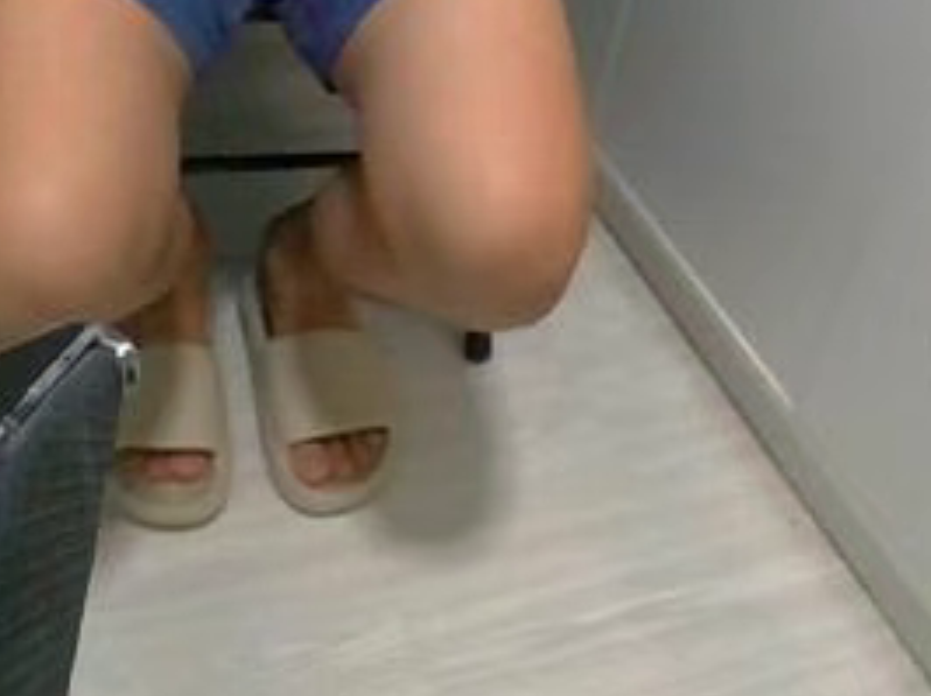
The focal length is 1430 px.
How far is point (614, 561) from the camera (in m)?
1.122
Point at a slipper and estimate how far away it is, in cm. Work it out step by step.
Pixel: (173, 417)
Endpoints: (173, 344), (173, 526)
Span in the image = 526 - 344 = 182 px
True span ≈ 14.1 cm
Depth = focal length × true span / span in the image = 1430 × 14.1 / 182 = 110.8 cm
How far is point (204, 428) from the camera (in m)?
1.106
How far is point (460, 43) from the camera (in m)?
0.844
